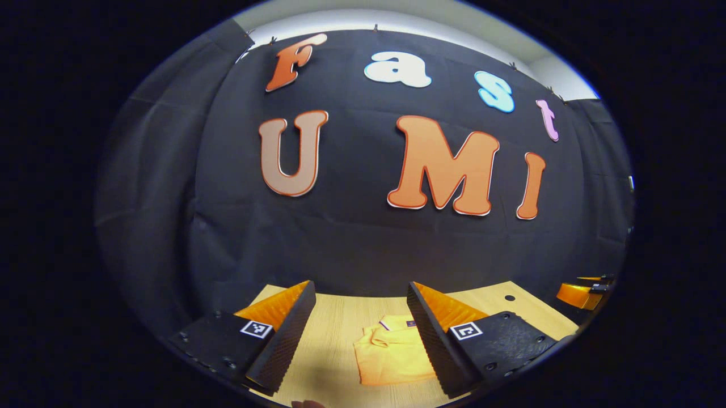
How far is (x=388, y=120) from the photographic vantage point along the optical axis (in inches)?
19.23

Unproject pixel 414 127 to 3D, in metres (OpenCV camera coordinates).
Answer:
(0.155, -0.275, 0.484)

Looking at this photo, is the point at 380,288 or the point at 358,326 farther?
the point at 380,288

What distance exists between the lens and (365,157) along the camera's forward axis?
506 mm

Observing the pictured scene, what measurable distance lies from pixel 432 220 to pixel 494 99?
63.9 cm

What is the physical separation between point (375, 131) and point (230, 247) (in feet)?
2.24

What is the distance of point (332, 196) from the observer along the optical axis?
20.80 inches

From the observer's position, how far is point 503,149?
487 mm

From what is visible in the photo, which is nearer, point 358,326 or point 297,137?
point 358,326

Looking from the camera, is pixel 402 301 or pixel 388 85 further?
pixel 402 301

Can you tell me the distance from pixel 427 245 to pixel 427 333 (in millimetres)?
487

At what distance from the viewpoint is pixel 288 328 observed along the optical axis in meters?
0.07

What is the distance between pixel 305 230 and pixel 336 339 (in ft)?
1.28

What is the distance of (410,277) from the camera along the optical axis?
55.3cm

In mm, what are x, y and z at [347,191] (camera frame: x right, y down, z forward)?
(-46, -51, 521)

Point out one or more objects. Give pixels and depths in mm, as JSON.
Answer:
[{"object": "tabletop", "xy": [334, 334], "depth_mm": 381}]

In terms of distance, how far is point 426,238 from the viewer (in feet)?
1.73

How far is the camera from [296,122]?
50.2 centimetres
